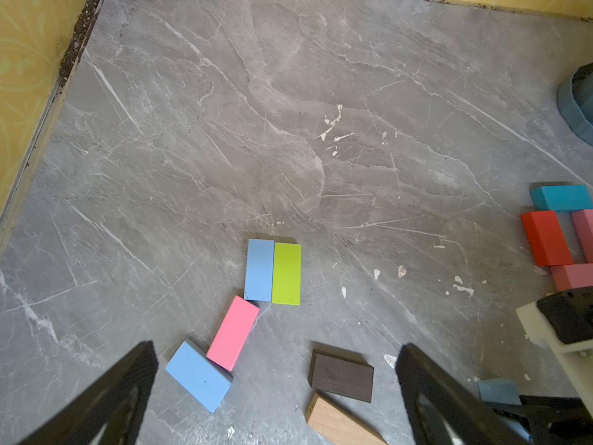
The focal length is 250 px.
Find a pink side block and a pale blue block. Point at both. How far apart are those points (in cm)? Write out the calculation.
Pink side block: pixel (223, 351), depth ≈ 24.4 cm
Pale blue block: pixel (206, 381), depth ≈ 23.6 cm
Offset in the image plane ≈ 2.7 cm
Depth offset = 24.4 − 23.6 = 0.8 cm
Distance = √(offset in the image plane² + depth offset²) = √(2.7² + 0.8²) = 2.8 cm
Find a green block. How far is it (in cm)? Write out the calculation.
Position in the image: (288, 253)
Opposite edges: (273, 273), (300, 274)
Span in pixels = √((300 − 273)² + (274 − 273)²) = 27 px
Real span ≈ 2.9 cm
Distance from the camera = focal length × real span ÷ span in pixels = 250 × 2.9 ÷ 27 = 26.9 cm
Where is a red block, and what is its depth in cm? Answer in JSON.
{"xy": [548, 243], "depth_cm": 29.1}
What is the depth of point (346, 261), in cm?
28.8
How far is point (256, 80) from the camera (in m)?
0.35
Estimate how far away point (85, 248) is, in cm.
27.9
